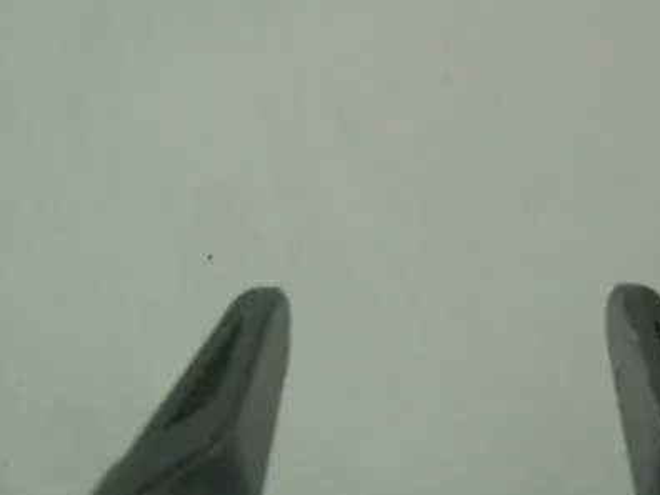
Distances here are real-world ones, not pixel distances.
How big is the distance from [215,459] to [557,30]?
48.4 centimetres

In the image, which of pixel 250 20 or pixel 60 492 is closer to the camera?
pixel 250 20

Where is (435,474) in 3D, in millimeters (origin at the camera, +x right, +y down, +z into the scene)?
(93, 200, 734)

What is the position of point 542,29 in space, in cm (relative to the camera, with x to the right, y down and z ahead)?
(13.6, -14.2, 51.6)

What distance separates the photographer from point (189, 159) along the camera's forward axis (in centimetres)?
70.2

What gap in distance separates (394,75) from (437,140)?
56 mm

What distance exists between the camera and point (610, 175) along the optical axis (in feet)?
1.77

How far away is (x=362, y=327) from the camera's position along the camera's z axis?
0.70 meters

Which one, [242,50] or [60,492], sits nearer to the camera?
[242,50]

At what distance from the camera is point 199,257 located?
74.6cm

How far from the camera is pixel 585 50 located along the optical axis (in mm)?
509

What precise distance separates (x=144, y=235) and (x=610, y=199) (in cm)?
41.5

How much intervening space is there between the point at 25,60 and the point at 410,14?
1.165 feet

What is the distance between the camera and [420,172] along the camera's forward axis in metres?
0.61

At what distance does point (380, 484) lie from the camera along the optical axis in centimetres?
76.9

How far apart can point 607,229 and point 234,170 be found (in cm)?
30.2

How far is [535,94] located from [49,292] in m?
0.53

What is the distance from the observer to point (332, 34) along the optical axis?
1.935 feet

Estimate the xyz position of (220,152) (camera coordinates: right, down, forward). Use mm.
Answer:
(-86, -76, 684)

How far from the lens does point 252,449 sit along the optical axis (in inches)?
3.49

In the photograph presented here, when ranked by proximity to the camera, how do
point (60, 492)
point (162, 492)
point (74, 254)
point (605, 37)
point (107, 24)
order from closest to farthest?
1. point (162, 492)
2. point (605, 37)
3. point (107, 24)
4. point (74, 254)
5. point (60, 492)

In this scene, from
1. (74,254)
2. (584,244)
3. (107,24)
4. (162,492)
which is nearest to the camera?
(162,492)

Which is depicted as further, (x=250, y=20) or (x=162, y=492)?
(x=250, y=20)
